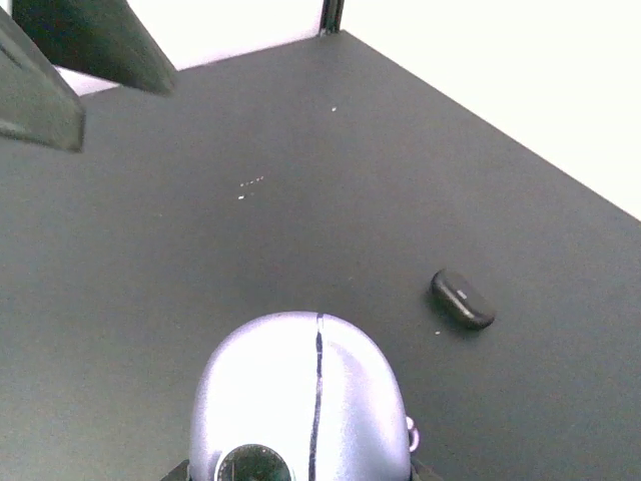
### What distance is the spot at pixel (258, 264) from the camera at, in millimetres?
425 millimeters

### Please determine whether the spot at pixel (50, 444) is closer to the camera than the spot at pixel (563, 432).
yes

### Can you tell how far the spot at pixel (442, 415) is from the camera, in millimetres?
356 millimeters

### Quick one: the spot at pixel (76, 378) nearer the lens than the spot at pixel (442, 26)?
yes

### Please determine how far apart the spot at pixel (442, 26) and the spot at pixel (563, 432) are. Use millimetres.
574 millimeters

